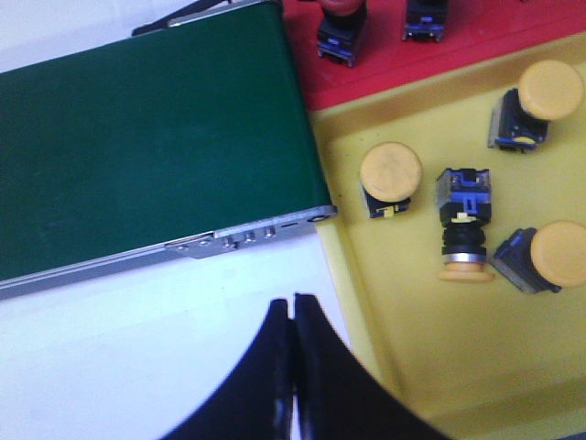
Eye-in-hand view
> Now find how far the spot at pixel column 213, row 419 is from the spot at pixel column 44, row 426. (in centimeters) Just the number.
35.6
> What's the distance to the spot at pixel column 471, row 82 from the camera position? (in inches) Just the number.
13.5
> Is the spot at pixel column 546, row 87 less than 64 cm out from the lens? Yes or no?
yes
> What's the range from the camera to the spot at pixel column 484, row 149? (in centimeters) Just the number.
34.9
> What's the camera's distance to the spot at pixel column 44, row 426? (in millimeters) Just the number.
344
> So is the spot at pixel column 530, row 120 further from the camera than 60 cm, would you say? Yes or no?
no
